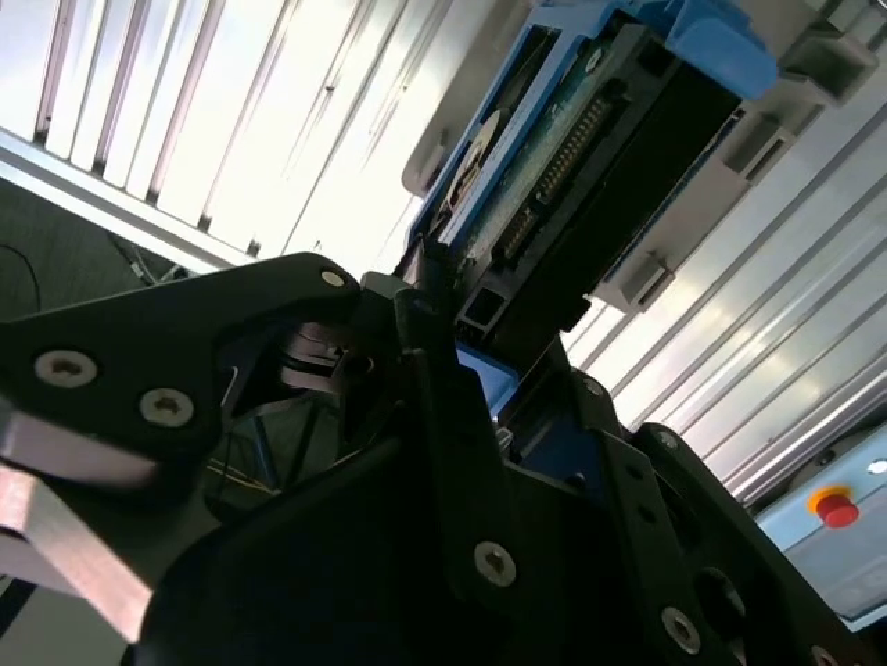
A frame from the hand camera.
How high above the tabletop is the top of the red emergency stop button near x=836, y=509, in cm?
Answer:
It reaches 6.2 cm.
